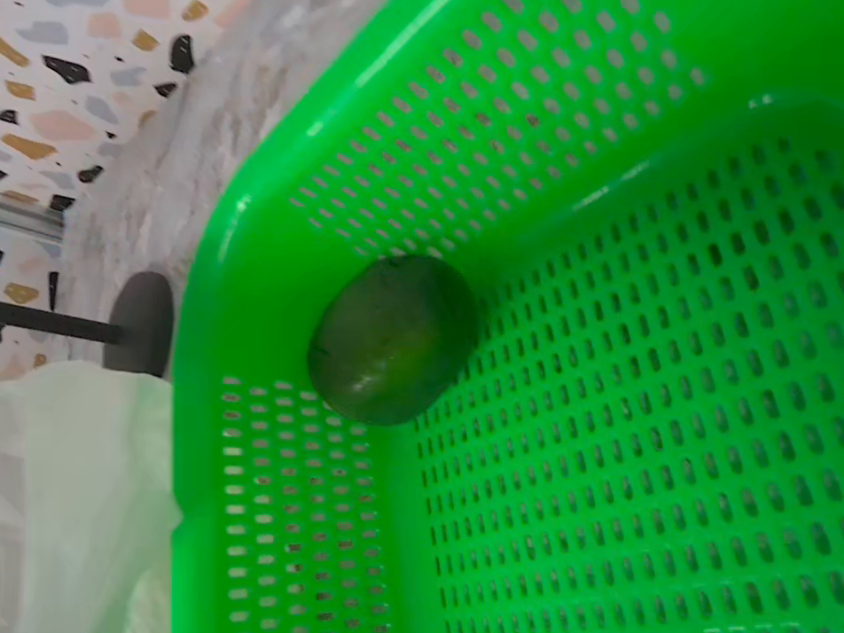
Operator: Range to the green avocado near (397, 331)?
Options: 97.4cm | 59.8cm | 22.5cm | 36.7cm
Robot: 22.5cm
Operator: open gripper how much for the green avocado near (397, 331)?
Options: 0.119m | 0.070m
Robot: 0.070m
